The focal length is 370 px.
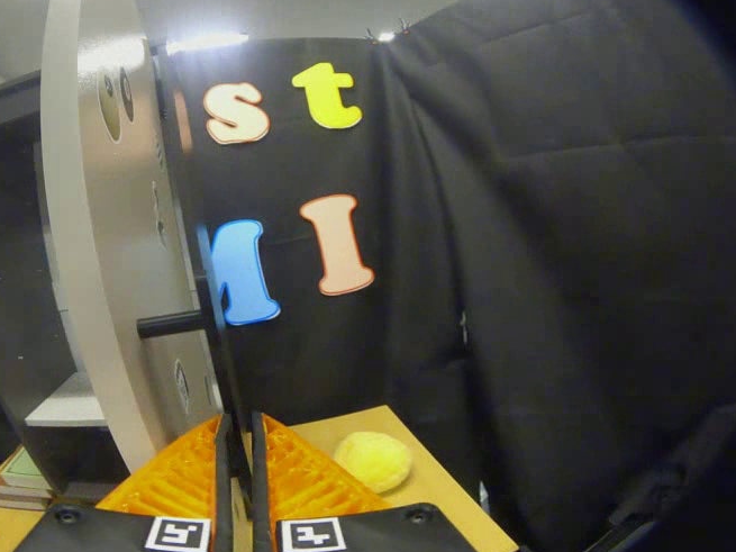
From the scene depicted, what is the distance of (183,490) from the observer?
73mm

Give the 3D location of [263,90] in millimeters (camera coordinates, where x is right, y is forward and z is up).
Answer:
(-240, 817, 570)

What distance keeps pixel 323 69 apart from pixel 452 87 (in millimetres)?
395

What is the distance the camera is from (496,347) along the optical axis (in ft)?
2.66

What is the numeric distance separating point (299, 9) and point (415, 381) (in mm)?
1360

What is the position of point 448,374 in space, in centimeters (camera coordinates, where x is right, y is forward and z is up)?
(23.6, 93.4, -29.6)

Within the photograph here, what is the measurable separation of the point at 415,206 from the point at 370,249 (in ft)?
0.61

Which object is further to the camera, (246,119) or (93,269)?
(246,119)

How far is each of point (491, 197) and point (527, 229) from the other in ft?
0.42

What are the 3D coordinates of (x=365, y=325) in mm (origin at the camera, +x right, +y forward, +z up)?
(-2, 963, -150)

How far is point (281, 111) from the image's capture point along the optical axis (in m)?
0.84

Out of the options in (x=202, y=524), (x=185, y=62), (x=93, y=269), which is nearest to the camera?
(x=202, y=524)

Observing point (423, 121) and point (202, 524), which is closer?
point (202, 524)

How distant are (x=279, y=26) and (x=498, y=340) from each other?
1.24m

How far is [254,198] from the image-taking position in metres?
0.79

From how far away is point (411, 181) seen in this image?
98.5 centimetres

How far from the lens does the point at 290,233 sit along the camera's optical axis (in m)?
0.84

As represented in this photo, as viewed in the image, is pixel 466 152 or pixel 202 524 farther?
pixel 466 152

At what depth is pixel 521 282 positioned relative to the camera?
29.89 inches

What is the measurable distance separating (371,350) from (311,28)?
1203mm

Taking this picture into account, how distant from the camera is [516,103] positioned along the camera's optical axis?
0.69 meters

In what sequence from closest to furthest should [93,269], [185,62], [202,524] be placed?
1. [202,524]
2. [93,269]
3. [185,62]

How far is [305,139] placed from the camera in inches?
34.55
